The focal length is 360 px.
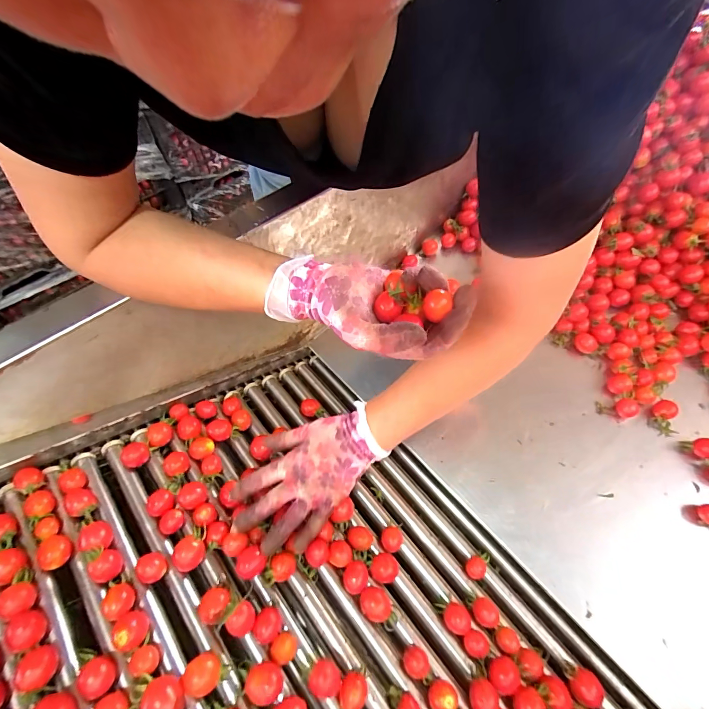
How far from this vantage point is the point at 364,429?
1.343 feet

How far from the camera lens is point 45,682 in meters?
0.29

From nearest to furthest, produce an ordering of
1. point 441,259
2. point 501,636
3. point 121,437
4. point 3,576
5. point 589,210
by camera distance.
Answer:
point 589,210 → point 3,576 → point 501,636 → point 121,437 → point 441,259

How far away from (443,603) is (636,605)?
214mm

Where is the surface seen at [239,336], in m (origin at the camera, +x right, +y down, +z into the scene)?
(-0.153, -0.024, 0.487)

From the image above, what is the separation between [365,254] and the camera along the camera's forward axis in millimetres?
569

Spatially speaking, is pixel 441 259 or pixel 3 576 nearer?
pixel 3 576

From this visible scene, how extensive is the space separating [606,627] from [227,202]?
140.2 centimetres

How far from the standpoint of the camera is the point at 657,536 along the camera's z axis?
0.43m

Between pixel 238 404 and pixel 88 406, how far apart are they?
0.563ft

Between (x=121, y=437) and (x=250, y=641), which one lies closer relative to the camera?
(x=250, y=641)

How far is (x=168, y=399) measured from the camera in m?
0.47

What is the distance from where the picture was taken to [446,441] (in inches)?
20.30

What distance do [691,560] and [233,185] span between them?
1.42m

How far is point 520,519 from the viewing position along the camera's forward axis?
1.503ft

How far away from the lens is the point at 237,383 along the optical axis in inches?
22.06

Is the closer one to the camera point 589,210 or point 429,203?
point 589,210

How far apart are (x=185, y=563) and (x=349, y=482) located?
7.26 inches

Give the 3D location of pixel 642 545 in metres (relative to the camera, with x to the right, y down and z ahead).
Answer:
(0.340, 0.225, 0.431)

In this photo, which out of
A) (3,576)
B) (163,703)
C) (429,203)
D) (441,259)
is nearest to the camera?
(163,703)

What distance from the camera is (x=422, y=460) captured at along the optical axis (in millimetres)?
504

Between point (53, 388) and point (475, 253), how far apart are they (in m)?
0.63

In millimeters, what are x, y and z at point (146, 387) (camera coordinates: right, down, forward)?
(-255, 41, 447)
